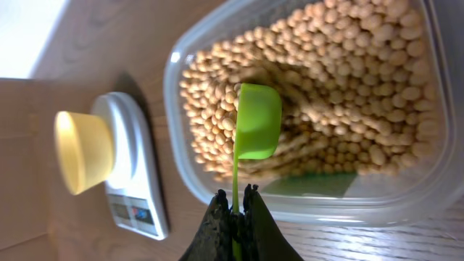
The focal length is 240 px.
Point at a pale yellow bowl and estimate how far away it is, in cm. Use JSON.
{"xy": [83, 133], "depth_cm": 29.7}
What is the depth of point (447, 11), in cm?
7.8
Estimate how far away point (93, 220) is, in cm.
54.8
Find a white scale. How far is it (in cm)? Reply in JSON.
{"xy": [131, 184], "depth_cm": 34.3}
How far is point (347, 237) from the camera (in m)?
0.169
